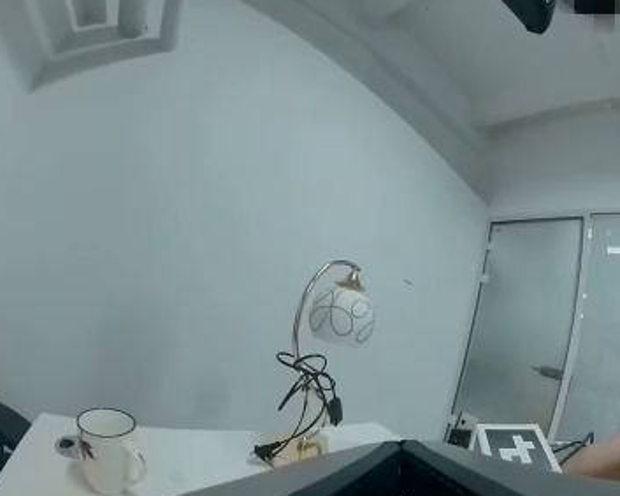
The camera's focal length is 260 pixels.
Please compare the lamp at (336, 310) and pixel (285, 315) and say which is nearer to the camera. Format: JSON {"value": "lamp at (336, 310)"}
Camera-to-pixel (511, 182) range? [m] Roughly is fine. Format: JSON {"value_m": 2.2}
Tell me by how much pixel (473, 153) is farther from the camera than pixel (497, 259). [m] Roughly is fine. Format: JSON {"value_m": 0.5}
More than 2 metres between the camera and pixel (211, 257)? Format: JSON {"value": false}
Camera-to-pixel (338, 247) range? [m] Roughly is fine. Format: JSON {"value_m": 1.5}
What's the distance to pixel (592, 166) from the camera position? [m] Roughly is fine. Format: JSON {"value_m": 1.5}
